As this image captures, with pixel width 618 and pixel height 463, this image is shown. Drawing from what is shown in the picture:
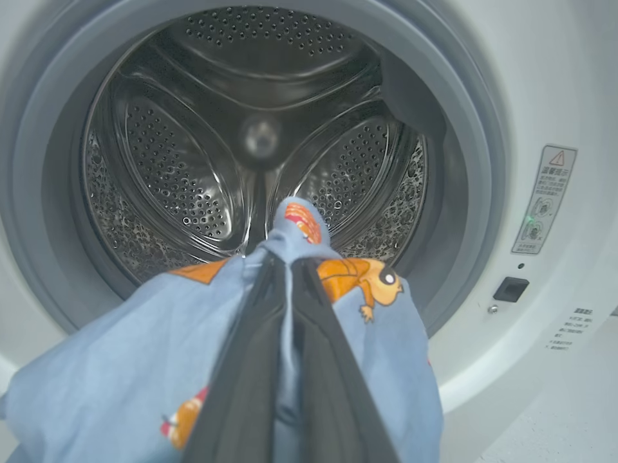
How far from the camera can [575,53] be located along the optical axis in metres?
0.164

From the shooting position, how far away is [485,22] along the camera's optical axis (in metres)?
0.151

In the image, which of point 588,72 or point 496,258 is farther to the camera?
point 496,258

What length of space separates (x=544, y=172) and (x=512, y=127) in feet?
0.140

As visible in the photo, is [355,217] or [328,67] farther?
[355,217]

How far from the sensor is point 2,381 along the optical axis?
8.54 inches

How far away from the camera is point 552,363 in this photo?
10.85 inches

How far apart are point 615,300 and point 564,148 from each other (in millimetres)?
145

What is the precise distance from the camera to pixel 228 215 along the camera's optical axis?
551 mm

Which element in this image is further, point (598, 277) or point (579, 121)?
point (598, 277)

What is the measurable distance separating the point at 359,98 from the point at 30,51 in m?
0.412

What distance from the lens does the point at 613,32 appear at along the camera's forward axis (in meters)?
0.151

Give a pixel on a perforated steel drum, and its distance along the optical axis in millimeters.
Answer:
(259, 160), 505 millimeters

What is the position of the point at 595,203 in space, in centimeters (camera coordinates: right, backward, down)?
(18.7, -20.6, -1.8)

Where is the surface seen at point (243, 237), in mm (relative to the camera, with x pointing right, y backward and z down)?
(-120, -567, 11)

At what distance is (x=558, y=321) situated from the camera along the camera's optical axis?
0.248 m

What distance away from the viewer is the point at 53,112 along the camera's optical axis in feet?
0.470

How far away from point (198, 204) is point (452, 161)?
16.75 inches
